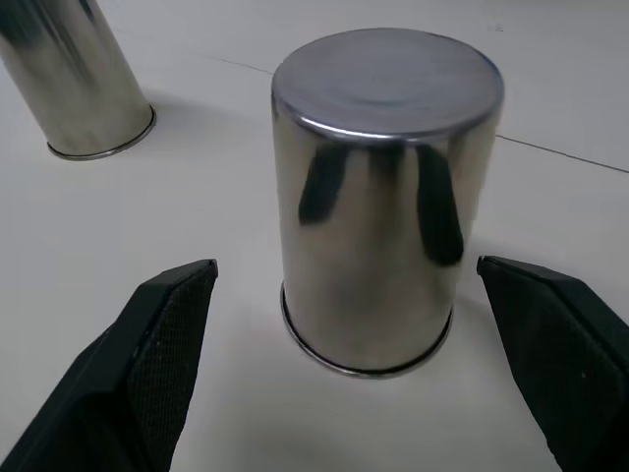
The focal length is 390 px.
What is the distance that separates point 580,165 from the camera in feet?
0.620

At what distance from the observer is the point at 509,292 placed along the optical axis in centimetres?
8.7

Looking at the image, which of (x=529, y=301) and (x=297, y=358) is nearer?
(x=529, y=301)

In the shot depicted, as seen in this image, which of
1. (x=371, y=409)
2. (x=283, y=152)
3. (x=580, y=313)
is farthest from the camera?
(x=371, y=409)

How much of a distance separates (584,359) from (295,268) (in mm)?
68

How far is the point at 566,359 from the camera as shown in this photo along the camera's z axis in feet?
0.221

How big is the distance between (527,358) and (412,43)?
0.077 m

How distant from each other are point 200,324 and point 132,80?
178 mm

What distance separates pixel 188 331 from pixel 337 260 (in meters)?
0.037

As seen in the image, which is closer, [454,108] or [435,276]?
[454,108]

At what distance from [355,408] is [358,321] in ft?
0.095

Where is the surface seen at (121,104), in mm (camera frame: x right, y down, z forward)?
(-100, -70, 205)

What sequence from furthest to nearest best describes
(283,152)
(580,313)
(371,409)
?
(371,409) > (283,152) > (580,313)

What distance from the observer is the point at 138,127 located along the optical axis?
219 mm

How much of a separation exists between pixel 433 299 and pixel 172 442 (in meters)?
0.073

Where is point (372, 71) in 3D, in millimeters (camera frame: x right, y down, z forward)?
(14, -37, 88)

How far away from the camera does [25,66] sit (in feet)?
0.589

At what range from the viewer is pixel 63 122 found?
19.8 centimetres

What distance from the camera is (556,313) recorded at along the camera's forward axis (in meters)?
0.070

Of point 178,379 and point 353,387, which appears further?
point 353,387

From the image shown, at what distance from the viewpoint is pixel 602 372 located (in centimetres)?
6.0

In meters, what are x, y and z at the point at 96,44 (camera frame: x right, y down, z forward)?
(-0.103, -0.093, 0.186)

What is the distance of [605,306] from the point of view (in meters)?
0.068
